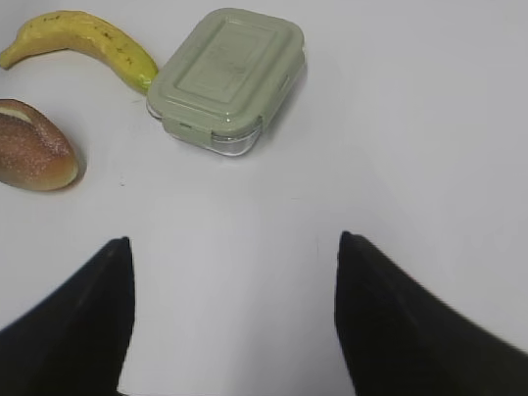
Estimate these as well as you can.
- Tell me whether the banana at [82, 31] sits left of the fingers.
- yes
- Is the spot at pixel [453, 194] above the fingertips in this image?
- yes
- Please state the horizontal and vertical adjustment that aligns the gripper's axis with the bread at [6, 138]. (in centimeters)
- 17.3 centimeters left, 6.1 centimeters down
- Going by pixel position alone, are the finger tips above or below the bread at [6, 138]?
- below
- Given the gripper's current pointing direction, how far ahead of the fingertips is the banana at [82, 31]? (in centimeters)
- 40.3 centimeters
